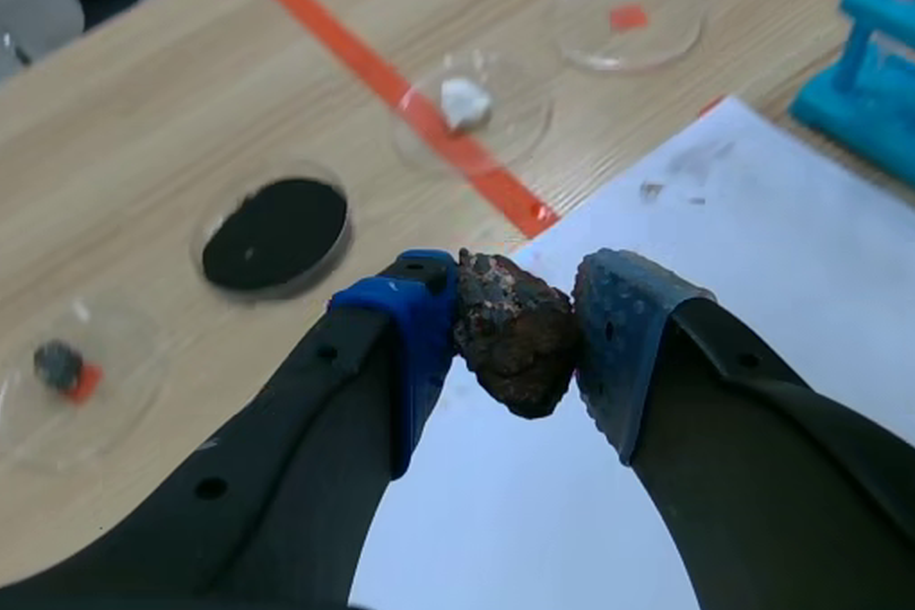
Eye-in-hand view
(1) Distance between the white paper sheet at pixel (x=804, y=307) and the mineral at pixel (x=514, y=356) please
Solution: 22.0 centimeters
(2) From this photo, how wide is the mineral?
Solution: 2.4 centimeters
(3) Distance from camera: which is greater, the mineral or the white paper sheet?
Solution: the white paper sheet
